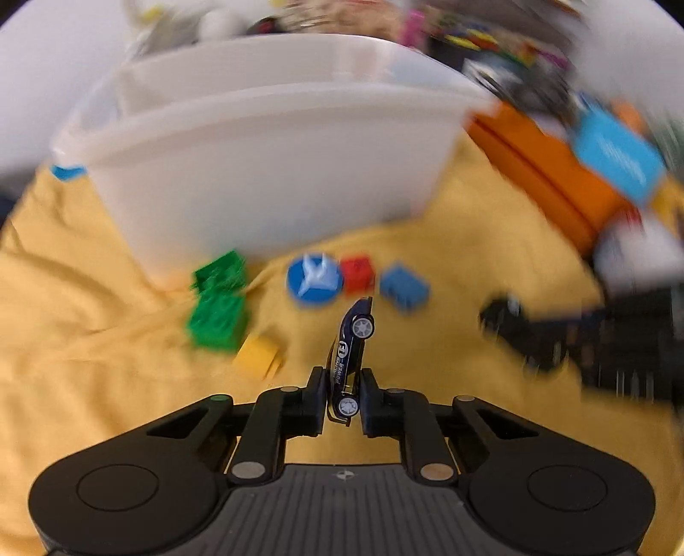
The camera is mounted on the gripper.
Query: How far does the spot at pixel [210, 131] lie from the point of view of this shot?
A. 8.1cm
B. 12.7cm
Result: B
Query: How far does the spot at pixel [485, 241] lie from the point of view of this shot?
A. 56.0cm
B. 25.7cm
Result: B
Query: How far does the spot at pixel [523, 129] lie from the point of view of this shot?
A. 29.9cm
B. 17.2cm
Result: A
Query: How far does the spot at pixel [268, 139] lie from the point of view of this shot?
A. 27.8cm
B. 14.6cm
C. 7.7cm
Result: B
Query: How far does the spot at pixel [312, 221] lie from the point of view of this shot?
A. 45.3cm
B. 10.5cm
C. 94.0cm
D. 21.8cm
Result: D
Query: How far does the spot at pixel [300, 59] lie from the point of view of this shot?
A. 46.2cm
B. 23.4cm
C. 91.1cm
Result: B
